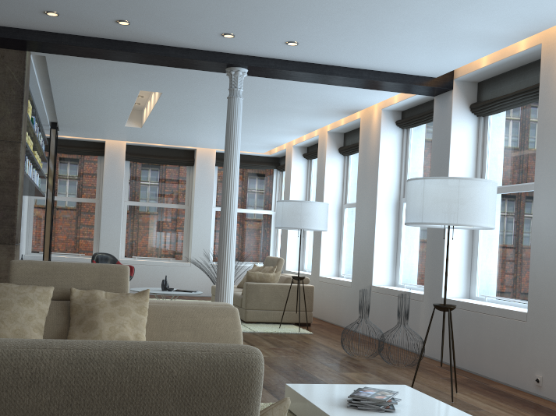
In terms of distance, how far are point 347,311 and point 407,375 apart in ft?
11.5

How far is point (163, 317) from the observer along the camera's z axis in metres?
4.57

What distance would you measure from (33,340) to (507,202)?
642 centimetres

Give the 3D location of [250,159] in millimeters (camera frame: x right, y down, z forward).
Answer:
(-579, -1022, 14601)

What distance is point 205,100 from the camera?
30.2ft

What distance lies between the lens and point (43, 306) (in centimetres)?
428

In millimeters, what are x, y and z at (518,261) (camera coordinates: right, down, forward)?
(2302, 517, 6769)

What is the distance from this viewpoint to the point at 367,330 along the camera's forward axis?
30.0 ft

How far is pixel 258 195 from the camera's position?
1473 cm

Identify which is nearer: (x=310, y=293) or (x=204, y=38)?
(x=204, y=38)

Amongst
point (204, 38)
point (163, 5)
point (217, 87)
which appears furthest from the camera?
point (217, 87)

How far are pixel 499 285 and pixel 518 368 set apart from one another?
3.70 feet

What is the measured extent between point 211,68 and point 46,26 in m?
1.66

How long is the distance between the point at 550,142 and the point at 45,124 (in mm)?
8616

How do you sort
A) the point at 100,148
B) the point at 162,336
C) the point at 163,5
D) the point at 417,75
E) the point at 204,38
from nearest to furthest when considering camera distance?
the point at 162,336 < the point at 163,5 < the point at 204,38 < the point at 417,75 < the point at 100,148

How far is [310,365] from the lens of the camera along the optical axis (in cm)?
659

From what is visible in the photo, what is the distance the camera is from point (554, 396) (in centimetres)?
562

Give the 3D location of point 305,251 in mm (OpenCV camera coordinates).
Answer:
(503, 806, 12871)

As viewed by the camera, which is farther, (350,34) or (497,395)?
(350,34)

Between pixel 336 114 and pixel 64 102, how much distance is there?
3.85 meters

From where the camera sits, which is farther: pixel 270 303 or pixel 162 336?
pixel 270 303

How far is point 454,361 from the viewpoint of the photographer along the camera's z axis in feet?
18.7

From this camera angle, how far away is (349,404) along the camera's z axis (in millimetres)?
4125
